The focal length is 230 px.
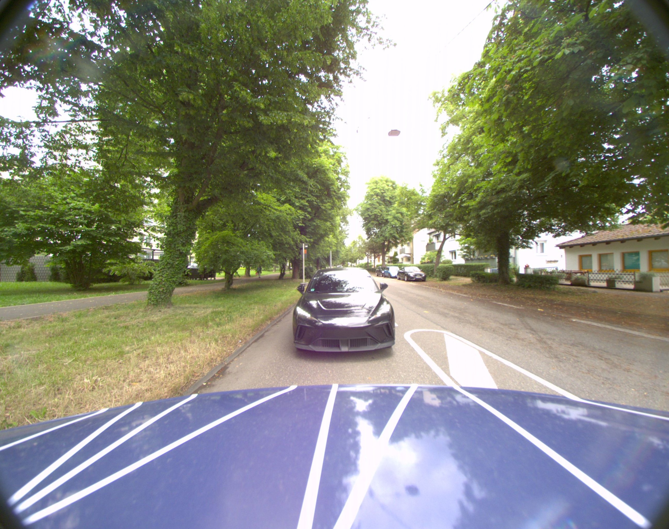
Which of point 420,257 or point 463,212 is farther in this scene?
point 420,257

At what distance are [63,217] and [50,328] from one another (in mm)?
8321

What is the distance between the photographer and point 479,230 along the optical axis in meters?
11.3

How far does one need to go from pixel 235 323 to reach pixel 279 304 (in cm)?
341

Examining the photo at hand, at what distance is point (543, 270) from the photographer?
17.5 meters

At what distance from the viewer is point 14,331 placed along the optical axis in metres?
5.22

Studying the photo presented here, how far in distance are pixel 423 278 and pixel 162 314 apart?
1930cm

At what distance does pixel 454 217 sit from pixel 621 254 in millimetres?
10776

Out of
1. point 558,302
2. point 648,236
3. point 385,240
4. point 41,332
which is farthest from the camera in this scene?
point 385,240

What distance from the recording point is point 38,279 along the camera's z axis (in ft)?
54.5

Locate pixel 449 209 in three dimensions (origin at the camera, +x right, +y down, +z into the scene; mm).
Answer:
(6962, -3558, 14415)

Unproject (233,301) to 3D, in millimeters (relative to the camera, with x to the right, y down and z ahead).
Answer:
(-4217, 1434, 9717)

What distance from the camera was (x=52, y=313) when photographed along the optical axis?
7260 mm

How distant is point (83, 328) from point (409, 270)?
23.3 metres

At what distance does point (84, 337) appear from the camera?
4.78 meters

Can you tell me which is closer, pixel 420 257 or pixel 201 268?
pixel 201 268

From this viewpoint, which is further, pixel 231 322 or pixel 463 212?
pixel 463 212

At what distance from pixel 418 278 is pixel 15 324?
21585 mm

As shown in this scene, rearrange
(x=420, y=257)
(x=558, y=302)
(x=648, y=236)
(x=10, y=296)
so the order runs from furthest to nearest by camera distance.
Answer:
(x=420, y=257), (x=648, y=236), (x=10, y=296), (x=558, y=302)

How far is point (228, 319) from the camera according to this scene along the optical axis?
20.8 feet

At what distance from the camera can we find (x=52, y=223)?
10.6m

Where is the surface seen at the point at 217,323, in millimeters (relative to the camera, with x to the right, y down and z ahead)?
(-2993, 1427, 5934)

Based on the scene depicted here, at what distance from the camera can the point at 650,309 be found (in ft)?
25.5
